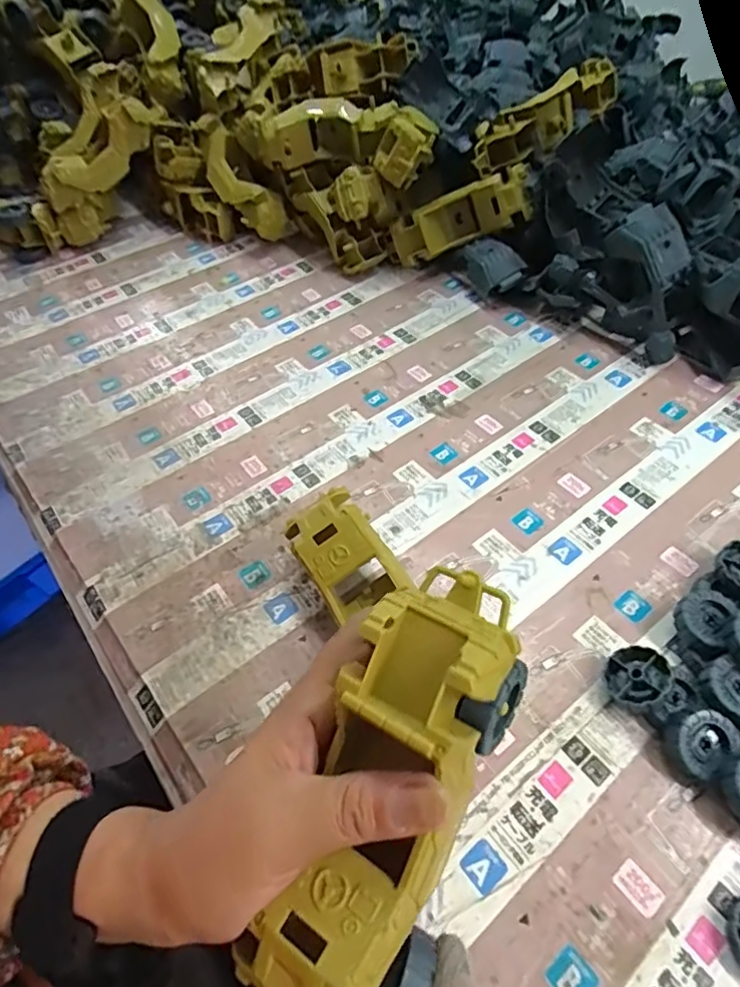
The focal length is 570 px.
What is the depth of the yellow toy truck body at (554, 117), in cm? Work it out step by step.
Opposite edges: (473, 164), (617, 74)
Physical size ≈ 18.1 cm
Apparent size = √((617 - 473)² + (164 - 74)²) = 170 px
Distance = focal length · physical size / apparent size = 570 · 18.1 / 170 = 60.7 cm
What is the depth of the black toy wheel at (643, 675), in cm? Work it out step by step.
Opposite edges: (604, 679), (673, 679)
Physical size ≈ 4.2 cm
Apparent size = 673 - 604 = 69 px
Distance = focal length · physical size / apparent size = 570 · 4.2 / 69 = 34.7 cm
